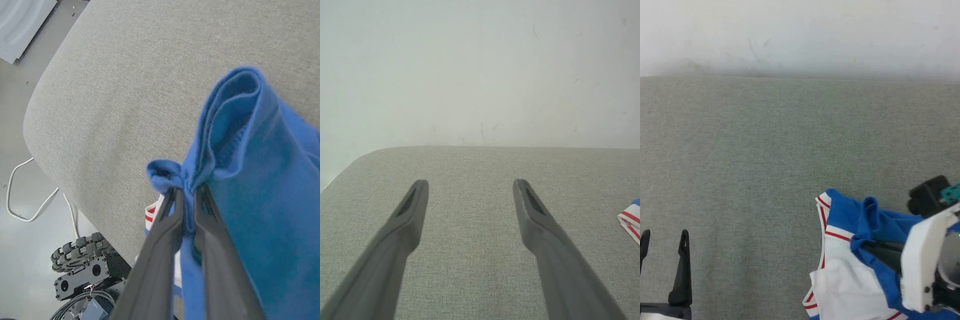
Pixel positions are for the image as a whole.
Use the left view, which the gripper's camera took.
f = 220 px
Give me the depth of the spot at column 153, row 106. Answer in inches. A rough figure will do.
Roughly 10 in
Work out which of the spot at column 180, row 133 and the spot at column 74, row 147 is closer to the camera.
The spot at column 180, row 133
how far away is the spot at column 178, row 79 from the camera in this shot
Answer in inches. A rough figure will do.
Roughly 10 in
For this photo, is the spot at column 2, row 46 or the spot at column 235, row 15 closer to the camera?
The spot at column 235, row 15
